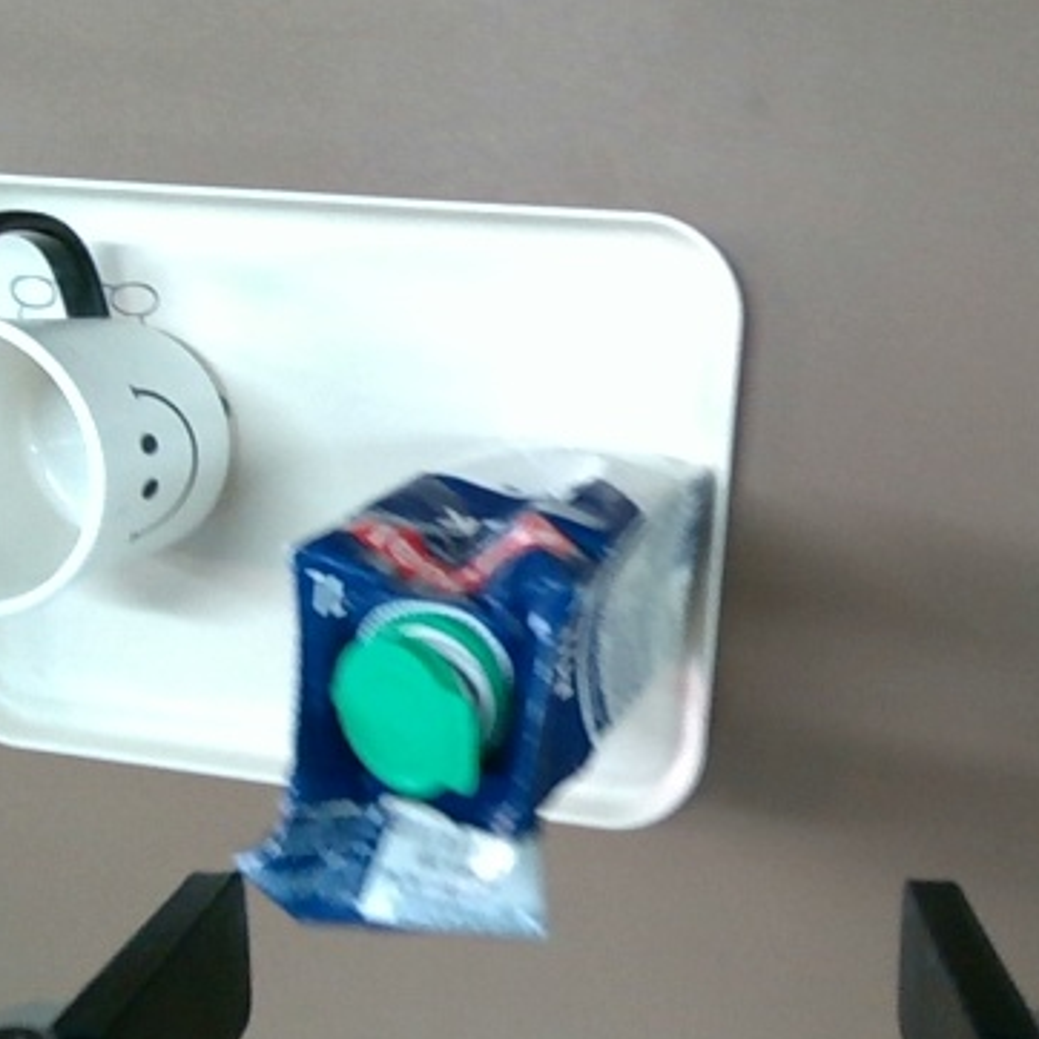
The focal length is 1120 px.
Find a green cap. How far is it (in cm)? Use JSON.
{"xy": [426, 678], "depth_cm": 21.5}
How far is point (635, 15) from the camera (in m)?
0.372
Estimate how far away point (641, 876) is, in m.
0.427
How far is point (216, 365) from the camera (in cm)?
41.3
